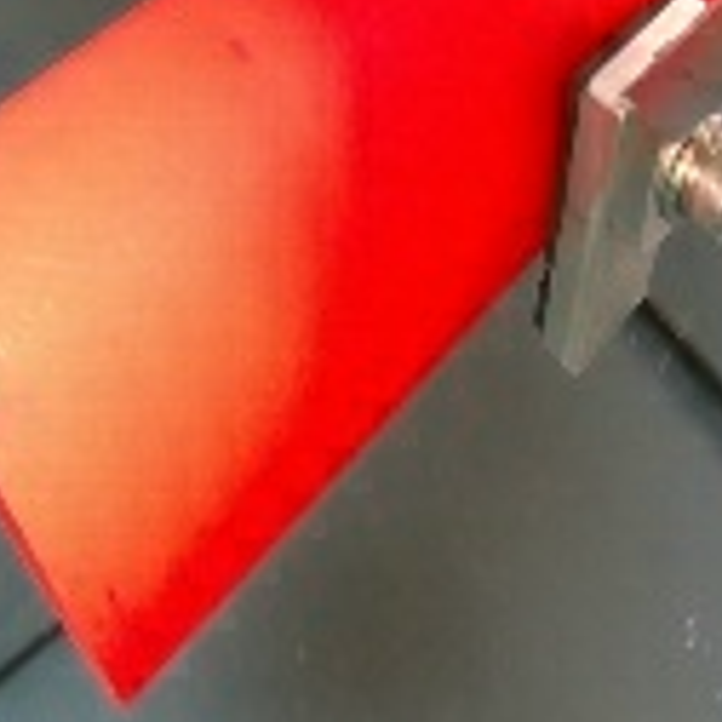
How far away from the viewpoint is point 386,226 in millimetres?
114

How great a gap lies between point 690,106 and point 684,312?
0.185 meters

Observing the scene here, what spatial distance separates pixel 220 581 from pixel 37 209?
40mm

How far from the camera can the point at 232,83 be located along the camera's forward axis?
0.356 feet

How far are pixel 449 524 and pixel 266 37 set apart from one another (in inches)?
6.94

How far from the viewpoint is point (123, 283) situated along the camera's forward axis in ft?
0.326

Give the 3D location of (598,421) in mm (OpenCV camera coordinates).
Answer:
(77, 15, 287)

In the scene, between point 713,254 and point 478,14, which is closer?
point 478,14

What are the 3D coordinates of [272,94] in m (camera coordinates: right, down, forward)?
(-0.011, -0.024, 0.109)

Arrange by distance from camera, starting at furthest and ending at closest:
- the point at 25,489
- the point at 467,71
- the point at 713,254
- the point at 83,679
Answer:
the point at 713,254 > the point at 83,679 > the point at 467,71 > the point at 25,489

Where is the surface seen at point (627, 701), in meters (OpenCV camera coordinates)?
(0.075, 0.071, 0.247)

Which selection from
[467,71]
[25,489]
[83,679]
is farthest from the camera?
[83,679]

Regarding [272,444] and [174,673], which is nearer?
[272,444]

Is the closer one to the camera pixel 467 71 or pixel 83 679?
pixel 467 71

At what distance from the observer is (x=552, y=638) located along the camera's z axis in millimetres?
254

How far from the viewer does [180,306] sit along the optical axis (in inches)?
3.99

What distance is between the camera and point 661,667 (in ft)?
0.823

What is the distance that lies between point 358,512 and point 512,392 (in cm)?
6.0

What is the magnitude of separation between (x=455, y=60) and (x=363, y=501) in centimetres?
16.8

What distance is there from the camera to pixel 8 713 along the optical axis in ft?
0.804

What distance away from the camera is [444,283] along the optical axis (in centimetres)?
12.2

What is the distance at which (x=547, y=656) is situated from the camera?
0.829 ft

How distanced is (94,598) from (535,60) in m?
0.078
